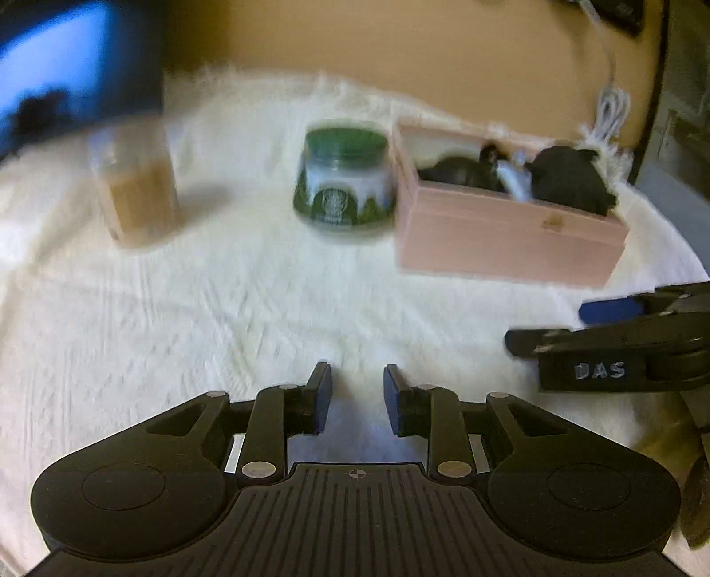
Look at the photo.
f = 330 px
Q1. How wide does the hand have to open to take the green-lidded jar?
A1. About 7.2 cm

Q2. How far back from the lens is the black plush toy?
A2. About 23.1 cm

Q3. Give the 3D distance separating the black plush toy at (567, 177) and the pink box at (510, 235).
A3. About 9.8 cm

